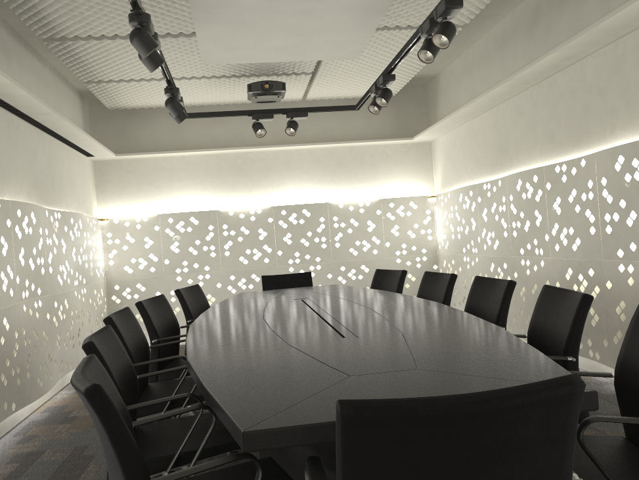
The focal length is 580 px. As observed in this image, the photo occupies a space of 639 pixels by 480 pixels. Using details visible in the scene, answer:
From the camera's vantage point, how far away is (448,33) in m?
2.75

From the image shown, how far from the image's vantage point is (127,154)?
5.96 metres

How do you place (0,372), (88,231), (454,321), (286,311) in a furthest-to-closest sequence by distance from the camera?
1. (88,231)
2. (0,372)
3. (286,311)
4. (454,321)

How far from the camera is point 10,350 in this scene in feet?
11.4

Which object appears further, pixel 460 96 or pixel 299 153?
pixel 299 153

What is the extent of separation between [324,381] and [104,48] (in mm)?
3544

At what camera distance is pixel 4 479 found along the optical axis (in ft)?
8.94

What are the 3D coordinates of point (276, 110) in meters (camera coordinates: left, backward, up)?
(0.35, -4.75, 1.05)

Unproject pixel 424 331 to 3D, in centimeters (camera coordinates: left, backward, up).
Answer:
(-38, -209, -33)

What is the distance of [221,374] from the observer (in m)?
1.63

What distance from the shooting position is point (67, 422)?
3.60 m

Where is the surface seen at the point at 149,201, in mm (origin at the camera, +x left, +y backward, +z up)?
(1820, -6214, 411)

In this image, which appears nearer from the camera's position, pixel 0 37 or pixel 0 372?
pixel 0 372

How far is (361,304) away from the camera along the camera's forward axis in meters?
3.08

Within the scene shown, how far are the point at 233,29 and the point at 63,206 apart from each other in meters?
2.69

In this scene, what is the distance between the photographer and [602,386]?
11.6 feet

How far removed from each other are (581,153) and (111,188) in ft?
15.0

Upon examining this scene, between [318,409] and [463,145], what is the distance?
16.0 feet

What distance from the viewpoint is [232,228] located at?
20.3 feet

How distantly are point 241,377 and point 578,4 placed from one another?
338 centimetres

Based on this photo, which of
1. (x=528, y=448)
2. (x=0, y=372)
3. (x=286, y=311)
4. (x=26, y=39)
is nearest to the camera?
(x=528, y=448)

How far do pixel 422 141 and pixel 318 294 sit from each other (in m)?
3.31

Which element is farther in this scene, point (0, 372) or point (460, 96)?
point (460, 96)
